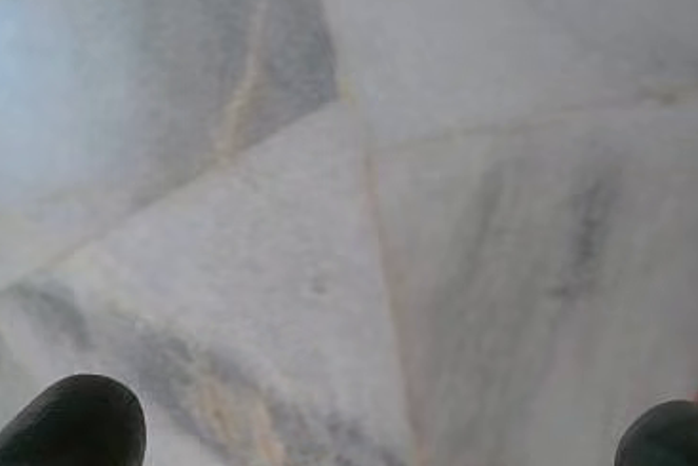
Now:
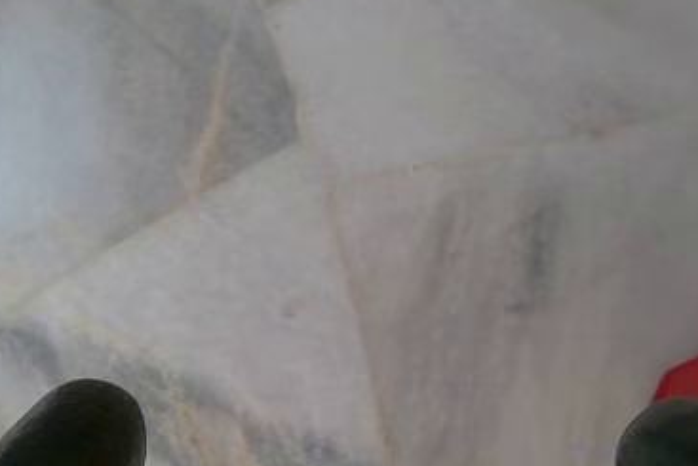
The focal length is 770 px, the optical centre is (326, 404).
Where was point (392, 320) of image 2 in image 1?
[427, 300]
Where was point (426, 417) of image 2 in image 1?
[457, 404]
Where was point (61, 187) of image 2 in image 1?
[90, 144]
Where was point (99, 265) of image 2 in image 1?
[128, 229]
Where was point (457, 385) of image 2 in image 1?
[491, 371]
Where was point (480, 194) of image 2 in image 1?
[530, 166]
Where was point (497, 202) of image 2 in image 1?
[549, 175]
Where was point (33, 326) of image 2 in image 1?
[61, 290]
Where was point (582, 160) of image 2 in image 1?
[648, 130]
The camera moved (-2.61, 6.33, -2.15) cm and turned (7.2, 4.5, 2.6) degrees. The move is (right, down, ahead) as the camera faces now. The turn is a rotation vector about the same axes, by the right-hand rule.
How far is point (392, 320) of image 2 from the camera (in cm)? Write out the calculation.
In image 1: (427, 300)
Lens distortion: small
Corrected for the turn = (427, 300) rotated by (-7.2, -4.5, -2.6) degrees = (363, 395)
Disparity in y = 395 - 320 = 75 px
Pixels from centre = 395 - 404 = -9 px
Depth = (focal length * move down - pixels from centre * move ahead) / disparity = (770 * 6.33 - (-9) * (-2.15)) / 75 = (4874.1 - 19.35) / 75 = 4854.75 / 75 = 64.7 cm
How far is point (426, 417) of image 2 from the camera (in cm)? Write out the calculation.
In image 1: (457, 404)
Lens distortion: small
Corrected for the turn = (457, 404) rotated by (-7.2, -4.5, -2.6) degrees = (398, 496)
Disparity in y = 496 - 417 = 79 px
Pixels from centre = 496 - 404 = 92 px
Depth = (focal length * move down - pixels from centre * move ahead) / disparity = (770 * 6.33 - 92 * (-2.15)) / 79 = (4874.1 - (-197.8)) / 79 = 5071.9 / 79 = 64.2 cm
